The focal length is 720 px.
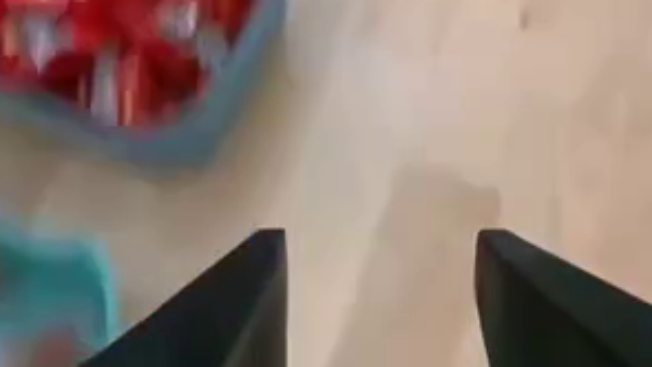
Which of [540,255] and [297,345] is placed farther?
[297,345]

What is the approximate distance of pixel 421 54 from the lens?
1.095 ft

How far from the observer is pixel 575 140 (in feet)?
1.056

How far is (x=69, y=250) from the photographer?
9.44 inches

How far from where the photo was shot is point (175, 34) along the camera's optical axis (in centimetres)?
28.8

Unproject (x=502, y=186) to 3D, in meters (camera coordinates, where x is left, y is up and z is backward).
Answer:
(-0.077, -0.001, -0.314)

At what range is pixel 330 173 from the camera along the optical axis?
314 millimetres

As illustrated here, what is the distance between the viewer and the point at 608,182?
31.6cm

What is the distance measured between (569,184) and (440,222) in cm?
6.0

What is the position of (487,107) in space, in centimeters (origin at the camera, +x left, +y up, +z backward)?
(-7.4, 3.5, -32.6)

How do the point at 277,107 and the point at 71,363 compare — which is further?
the point at 277,107

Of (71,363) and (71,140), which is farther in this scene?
(71,140)

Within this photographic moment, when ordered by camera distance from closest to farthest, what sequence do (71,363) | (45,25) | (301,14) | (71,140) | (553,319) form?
(553,319), (71,363), (45,25), (71,140), (301,14)

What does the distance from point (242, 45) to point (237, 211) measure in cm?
8.4

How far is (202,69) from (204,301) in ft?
0.746

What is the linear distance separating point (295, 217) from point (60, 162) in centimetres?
10.5

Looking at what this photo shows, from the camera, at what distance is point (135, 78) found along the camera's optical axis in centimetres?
28.7

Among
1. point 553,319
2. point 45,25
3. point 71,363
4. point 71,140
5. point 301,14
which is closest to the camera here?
point 553,319

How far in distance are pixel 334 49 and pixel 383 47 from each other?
0.075 ft

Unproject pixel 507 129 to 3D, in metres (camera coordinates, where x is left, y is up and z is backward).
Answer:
(-0.082, 0.025, -0.323)

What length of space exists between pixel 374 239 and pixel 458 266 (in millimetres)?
37

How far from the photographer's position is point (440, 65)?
1.091ft

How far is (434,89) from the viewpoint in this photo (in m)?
0.328
